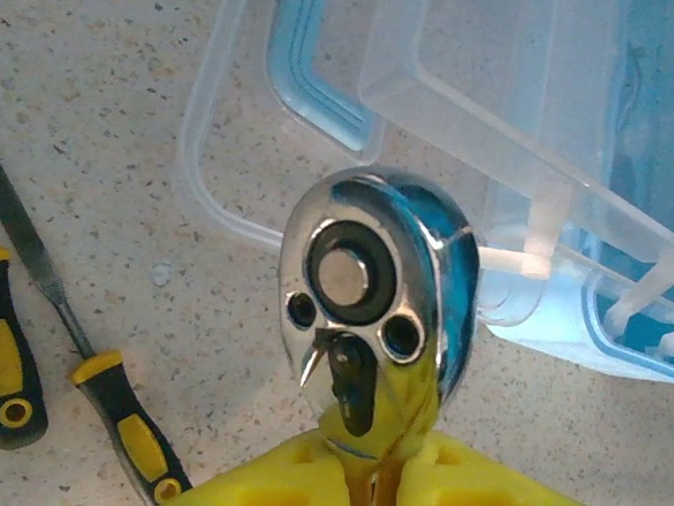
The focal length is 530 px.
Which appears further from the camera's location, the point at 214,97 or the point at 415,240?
the point at 214,97

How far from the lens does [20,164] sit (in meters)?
0.176

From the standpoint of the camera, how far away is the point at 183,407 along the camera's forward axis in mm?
194

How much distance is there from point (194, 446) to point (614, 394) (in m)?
0.275

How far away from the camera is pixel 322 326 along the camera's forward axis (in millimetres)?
71

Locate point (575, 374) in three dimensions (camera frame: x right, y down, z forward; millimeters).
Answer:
(148, 76, 314)

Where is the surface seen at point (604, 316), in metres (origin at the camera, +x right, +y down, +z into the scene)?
(0.116, 0.028, 0.219)

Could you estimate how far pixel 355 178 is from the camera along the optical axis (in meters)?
0.069

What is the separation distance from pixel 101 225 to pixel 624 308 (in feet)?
0.673

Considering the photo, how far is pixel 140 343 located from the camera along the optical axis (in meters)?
0.189

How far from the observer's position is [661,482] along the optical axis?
0.353 m

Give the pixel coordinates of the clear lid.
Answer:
[541,84]

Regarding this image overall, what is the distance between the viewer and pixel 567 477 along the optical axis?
0.985 ft

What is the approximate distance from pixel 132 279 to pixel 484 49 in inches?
9.08

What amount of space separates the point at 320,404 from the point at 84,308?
0.444 ft

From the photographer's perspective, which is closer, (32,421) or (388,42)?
(388,42)

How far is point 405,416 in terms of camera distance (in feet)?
0.227

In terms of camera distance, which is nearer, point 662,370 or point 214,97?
point 214,97
